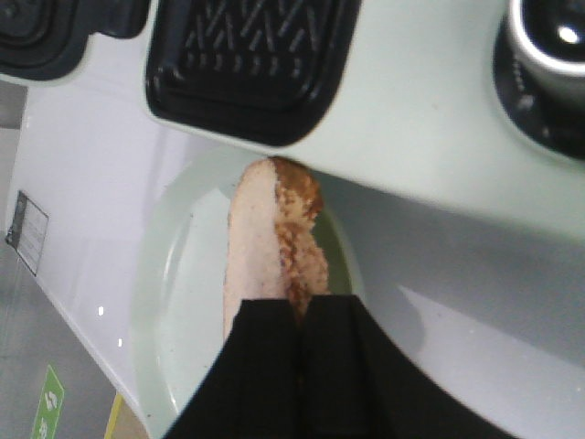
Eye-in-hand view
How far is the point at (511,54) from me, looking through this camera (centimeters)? 10.3 centimeters.
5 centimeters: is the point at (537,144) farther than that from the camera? Yes.
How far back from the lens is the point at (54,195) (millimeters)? 493 millimeters.
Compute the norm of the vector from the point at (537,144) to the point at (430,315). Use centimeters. 9.3 centimeters.
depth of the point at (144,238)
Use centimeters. 29.7 centimeters.
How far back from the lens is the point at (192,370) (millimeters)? 271 millimeters.
